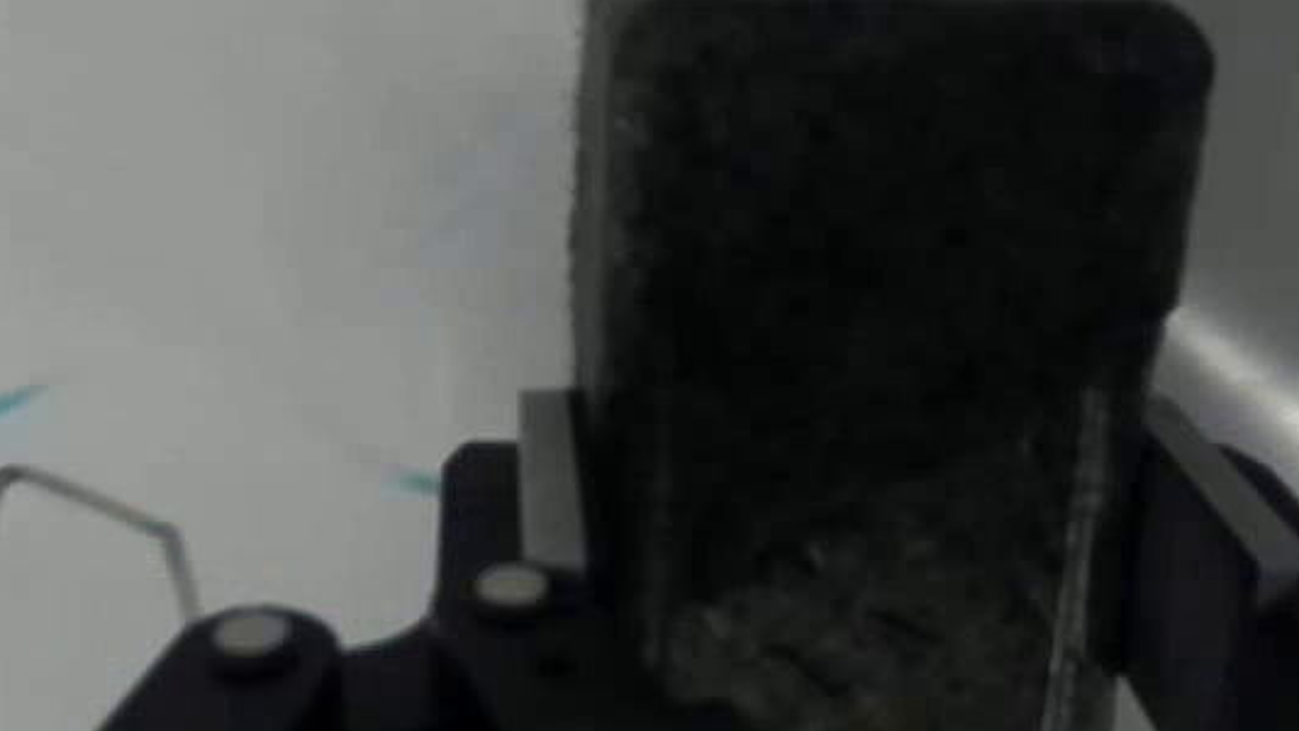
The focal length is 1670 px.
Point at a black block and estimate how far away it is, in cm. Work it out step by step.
Position in the image: (890, 252)
Edges: (580, 347), (1135, 427)
Span in the image = sqrt((1135 - 580)**2 + (427 - 347)**2) = 561 px
Physical span ~ 4.8 cm
Depth = focal length * physical span / span in the image = 1670 * 4.8 / 561 = 14.3 cm
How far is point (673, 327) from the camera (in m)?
0.138
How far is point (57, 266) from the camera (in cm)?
16.2
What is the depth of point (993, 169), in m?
0.136
